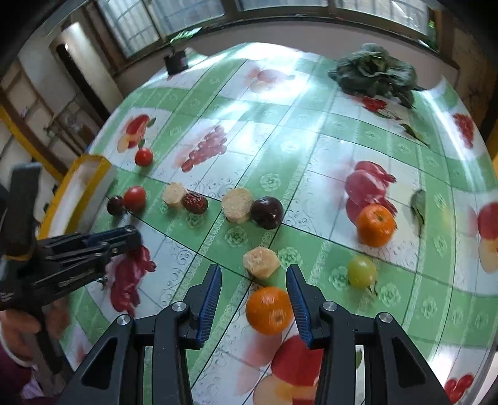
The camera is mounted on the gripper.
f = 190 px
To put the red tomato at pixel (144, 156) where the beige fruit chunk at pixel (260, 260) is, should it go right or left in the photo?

right

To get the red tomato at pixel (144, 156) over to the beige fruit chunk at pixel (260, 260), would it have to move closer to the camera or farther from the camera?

closer

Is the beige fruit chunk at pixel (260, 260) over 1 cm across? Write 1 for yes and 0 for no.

1

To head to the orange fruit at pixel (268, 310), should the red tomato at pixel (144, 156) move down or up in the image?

down

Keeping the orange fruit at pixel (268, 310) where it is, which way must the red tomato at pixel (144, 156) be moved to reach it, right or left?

right

